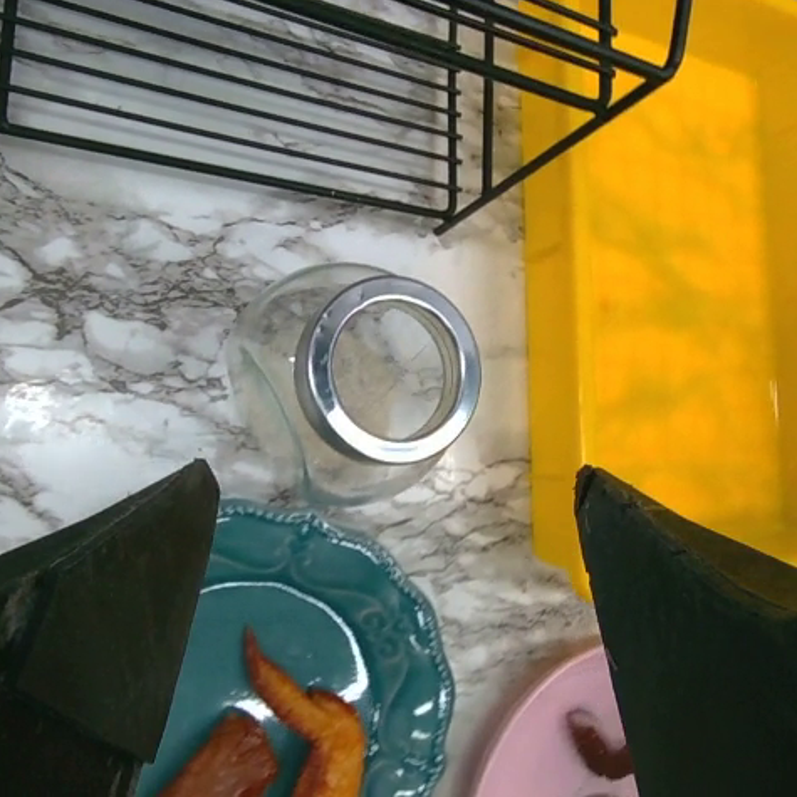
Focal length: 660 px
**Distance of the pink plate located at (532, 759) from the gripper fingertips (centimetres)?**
29.1 centimetres from the fingertips.

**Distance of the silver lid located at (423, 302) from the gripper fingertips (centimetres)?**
10.9 centimetres from the fingertips.

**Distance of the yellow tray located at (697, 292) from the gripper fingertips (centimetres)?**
37.4 centimetres from the fingertips.

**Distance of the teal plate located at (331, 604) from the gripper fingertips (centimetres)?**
18.6 centimetres from the fingertips.

